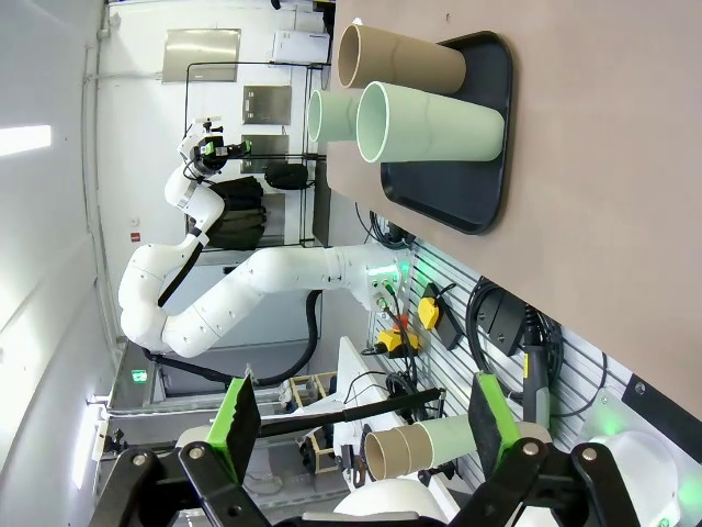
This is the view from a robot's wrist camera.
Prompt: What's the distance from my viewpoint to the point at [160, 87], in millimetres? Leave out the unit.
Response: 3610

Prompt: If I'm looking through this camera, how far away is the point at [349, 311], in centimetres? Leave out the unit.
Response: 359.5

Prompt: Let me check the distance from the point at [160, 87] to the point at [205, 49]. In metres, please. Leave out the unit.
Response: 0.633

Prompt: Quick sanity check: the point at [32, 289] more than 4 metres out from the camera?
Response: nope

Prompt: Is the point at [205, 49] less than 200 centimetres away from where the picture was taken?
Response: nope

